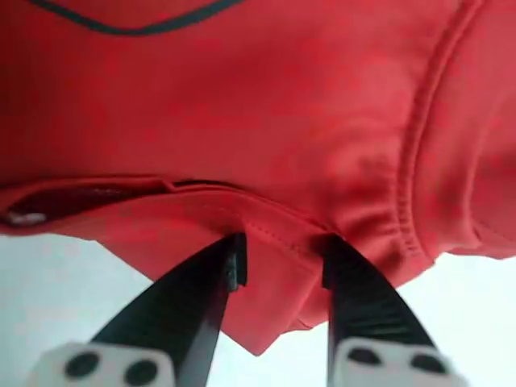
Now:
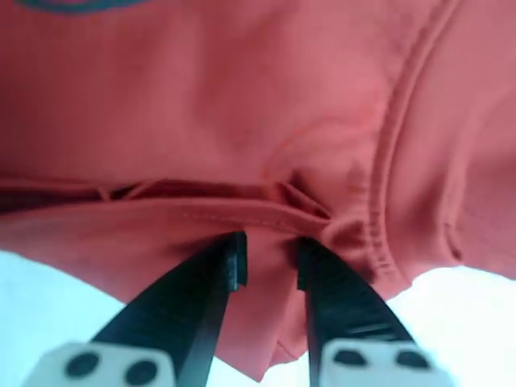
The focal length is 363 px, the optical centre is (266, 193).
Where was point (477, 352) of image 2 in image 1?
[480, 324]
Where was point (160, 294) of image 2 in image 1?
on the gripper
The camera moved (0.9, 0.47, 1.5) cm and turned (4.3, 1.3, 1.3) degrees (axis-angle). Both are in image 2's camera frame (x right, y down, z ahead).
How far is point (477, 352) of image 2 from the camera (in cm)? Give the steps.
In image 1: (480, 324)
Lens distortion: small
Corrected for the turn = (480, 324) rotated by (-4.3, -1.3, -1.3) degrees = (478, 349)
Shift in y = 349 - 352 = -3 px, too small to triangulate
Depth by eye ≈ 14.4 cm
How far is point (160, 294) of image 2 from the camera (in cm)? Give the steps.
In image 1: it moves with the camera, so can't triangulate
Depth by eye ≈ 9.8 cm
